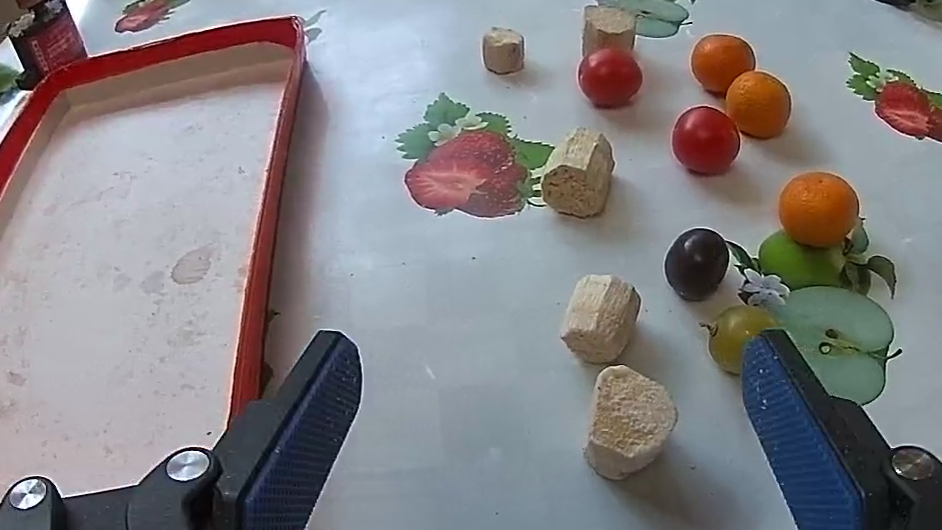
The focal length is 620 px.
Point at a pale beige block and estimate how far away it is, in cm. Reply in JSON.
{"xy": [577, 175], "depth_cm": 25.9}
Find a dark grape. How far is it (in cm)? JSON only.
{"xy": [699, 257], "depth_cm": 22.8}
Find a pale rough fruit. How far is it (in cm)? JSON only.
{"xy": [632, 410], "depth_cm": 17.5}
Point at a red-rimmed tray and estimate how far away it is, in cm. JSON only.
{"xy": [89, 315], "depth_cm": 22.1}
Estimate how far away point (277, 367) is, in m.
0.214
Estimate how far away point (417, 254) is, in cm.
25.7
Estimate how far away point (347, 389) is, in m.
0.106
